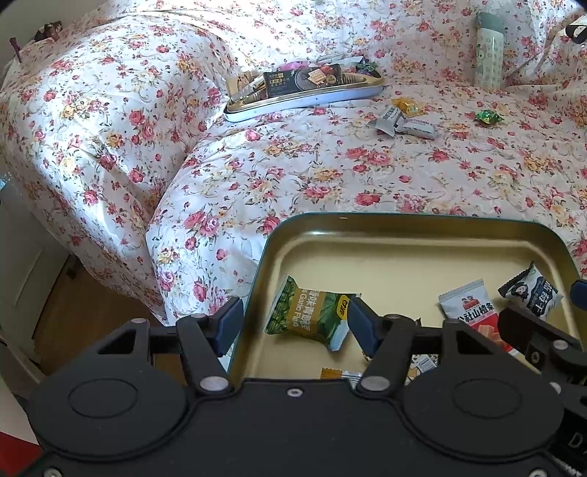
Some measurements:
Tell me how far it is between point (118, 63) and point (386, 141). (Unit: metres) Use a full sentence.
Answer: Point (386, 141) lies at a distance from point (118, 63) of about 0.455 meters.
Of point (296, 33) and point (118, 63), which one is farther from the camera? Use a full sentence.
Answer: In this photo, of point (118, 63) and point (296, 33), the more distant one is point (296, 33).
What's the distance from my viewpoint to point (343, 199) in metres? Use a full sentence.
Answer: The picture puts point (343, 199) at a depth of 0.282 meters.
Estimate the camera's range to point (386, 141). (Unit: metres) Use a full sentence.
Answer: From where the picture was taken, point (386, 141) is about 0.337 meters away.
What's the camera's distance to point (190, 57) in metres? Use a full sentence.
Answer: Point (190, 57) has a depth from the camera of 0.412 meters.
how far is it point (296, 33) to point (291, 25)
(Unit: metres) Use a full sentence.
Answer: Taking depth into account, point (296, 33) and point (291, 25) are 0.024 meters apart.
Is it more than 0.3 meters from the camera to point (291, 25)? (Y/N)
Answer: Y
